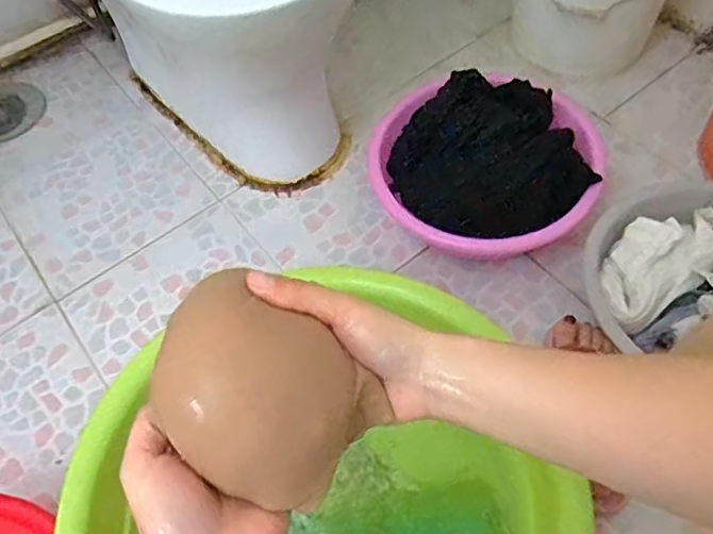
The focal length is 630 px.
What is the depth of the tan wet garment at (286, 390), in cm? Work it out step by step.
Edges: (171, 315), (335, 468)
Real size: about 13.4 cm
Size in the image = sqrt((335 - 171)^2 + (468 - 315)^2) = 224 px
Distance from the camera = focal length * real size / size in the image = 630 * 13.4 / 224 = 37.7 cm
